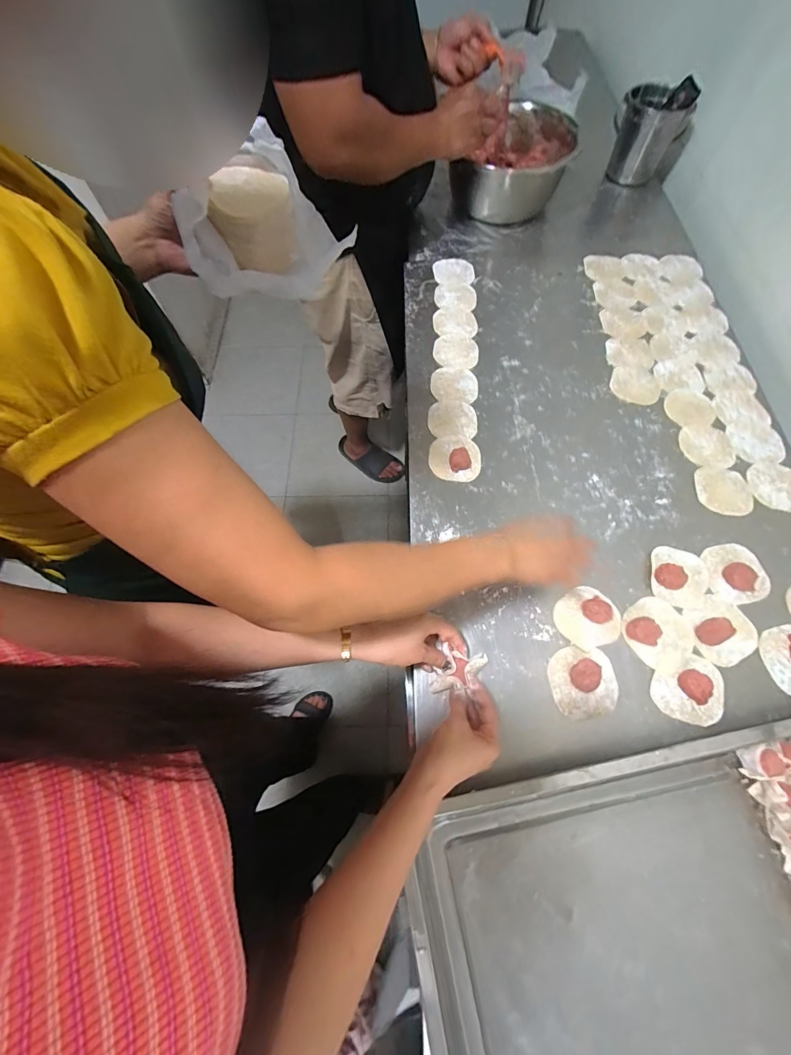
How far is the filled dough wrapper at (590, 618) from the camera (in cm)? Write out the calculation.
Edges: (552, 617), (620, 617)
Physical size ~ 8.9 cm
Size in the image = 620 - 552 = 68 px
Focal length ~ 390 px
Distance = focal length * physical size / size in the image = 390 * 8.9 / 68 = 51.0 cm
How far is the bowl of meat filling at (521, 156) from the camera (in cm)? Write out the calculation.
Edges: (566, 114), (466, 217)
Physical size ~ 30.1 cm
Size in the image = sqrt((566 - 466)**2 + (217 - 114)**2) = 144 px
Distance = focal length * physical size / size in the image = 390 * 30.1 / 144 = 81.5 cm
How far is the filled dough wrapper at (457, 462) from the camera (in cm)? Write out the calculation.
Edges: (428, 459), (481, 459)
Physical size ~ 8.3 cm
Size in the image = 481 - 428 = 53 px
Distance = focal length * physical size / size in the image = 390 * 8.3 / 53 = 61.1 cm
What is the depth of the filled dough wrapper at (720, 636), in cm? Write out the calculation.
Edges: (702, 598), (743, 660)
Physical size ~ 9.5 cm
Size in the image = sqrt((743 - 702)**2 + (660 - 598)**2) = 74 px
Distance = focal length * physical size / size in the image = 390 * 9.5 / 74 = 50.1 cm
